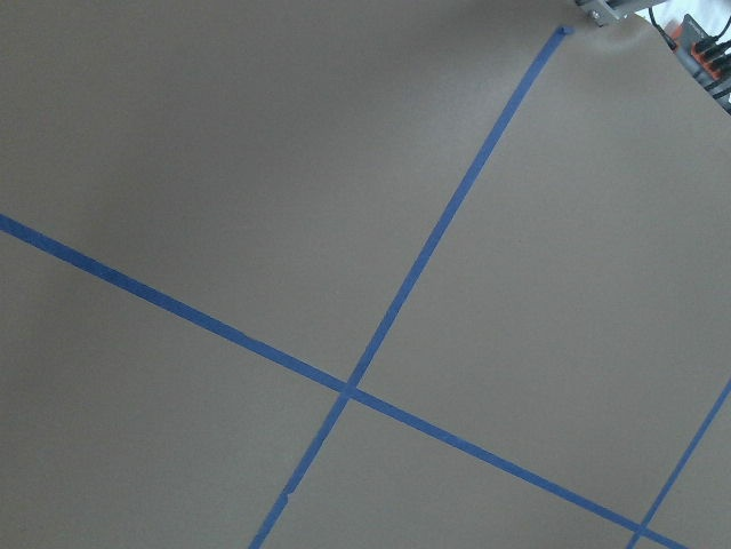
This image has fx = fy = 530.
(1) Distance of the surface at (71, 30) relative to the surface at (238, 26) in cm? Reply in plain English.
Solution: As the crow flies, the surface at (238, 26) to the surface at (71, 30) is 10.6 centimeters.
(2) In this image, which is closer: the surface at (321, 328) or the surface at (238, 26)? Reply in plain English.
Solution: Comparing the surface at (321, 328) with the surface at (238, 26), the nearer to the camera is the surface at (238, 26).
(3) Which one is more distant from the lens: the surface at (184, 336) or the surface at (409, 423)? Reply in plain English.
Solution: Of the surface at (184, 336) and the surface at (409, 423), the one with the larger depth is the surface at (409, 423).
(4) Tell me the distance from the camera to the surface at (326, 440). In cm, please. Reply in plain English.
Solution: The estimated depth of the surface at (326, 440) from the camera is 45.1 centimeters.
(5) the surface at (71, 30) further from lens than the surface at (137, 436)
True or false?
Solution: false
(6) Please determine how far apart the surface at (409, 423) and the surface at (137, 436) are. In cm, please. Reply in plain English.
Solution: Straight-line distance, the surface at (409, 423) to the surface at (137, 436): 22.3 centimeters.
